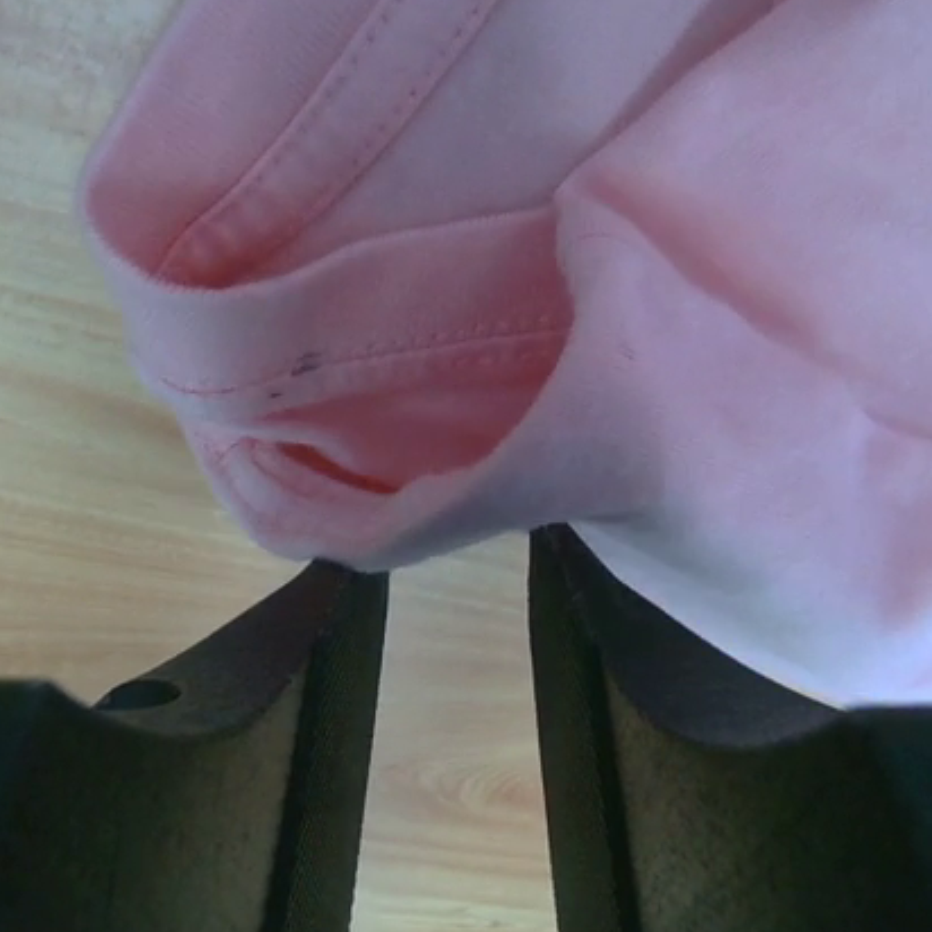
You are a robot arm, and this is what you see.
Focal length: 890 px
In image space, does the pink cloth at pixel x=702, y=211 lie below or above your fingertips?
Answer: The pink cloth at pixel x=702, y=211 appears above the fingertips in the image.
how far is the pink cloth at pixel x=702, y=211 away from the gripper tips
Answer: Distance is 6.8 centimeters.
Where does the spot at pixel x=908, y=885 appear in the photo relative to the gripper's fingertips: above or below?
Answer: The spot at pixel x=908, y=885 appears below the gripper's fingertips in the photo.
